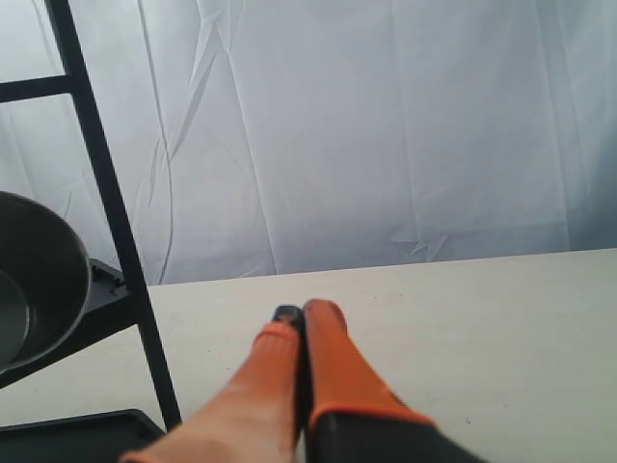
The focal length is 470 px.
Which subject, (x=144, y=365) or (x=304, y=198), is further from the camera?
(x=304, y=198)

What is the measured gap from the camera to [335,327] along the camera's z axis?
0.100 m

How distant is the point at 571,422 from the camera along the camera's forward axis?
0.383 metres

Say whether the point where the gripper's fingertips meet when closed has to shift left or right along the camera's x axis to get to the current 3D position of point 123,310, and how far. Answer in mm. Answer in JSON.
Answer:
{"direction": "left", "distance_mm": 121}

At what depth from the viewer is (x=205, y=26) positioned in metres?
0.666

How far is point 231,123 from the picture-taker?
0.719m

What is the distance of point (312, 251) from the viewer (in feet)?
2.567

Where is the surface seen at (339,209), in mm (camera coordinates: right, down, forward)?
(52, -5, 748)

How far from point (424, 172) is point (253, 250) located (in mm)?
308

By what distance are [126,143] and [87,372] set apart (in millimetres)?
358

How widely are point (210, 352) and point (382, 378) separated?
20.7 centimetres

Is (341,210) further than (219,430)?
Yes

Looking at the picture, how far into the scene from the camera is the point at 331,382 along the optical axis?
8.0cm

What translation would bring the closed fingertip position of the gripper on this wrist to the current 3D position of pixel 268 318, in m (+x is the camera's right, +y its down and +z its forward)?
(-0.049, 0.104, 0.488)

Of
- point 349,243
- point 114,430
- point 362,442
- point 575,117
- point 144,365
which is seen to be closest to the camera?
point 362,442

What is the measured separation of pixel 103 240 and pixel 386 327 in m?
0.544

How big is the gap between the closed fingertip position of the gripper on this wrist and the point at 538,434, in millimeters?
347

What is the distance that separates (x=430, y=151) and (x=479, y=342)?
299 mm

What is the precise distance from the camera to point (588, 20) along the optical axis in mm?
606

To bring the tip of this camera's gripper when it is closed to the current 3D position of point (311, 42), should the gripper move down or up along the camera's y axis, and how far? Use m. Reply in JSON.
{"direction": "up", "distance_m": 0.266}

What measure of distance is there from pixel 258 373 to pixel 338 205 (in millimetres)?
667

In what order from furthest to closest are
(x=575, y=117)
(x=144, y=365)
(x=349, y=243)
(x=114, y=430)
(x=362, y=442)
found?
(x=349, y=243) → (x=575, y=117) → (x=144, y=365) → (x=114, y=430) → (x=362, y=442)

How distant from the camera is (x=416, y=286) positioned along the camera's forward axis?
0.623 m

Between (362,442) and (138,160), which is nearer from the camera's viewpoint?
(362,442)

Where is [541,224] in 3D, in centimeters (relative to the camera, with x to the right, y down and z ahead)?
(34.7, 1.7, 71.0)

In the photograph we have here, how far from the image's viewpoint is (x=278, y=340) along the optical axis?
93 mm

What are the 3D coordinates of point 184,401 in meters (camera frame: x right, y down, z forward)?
(-0.124, 0.191, 0.484)
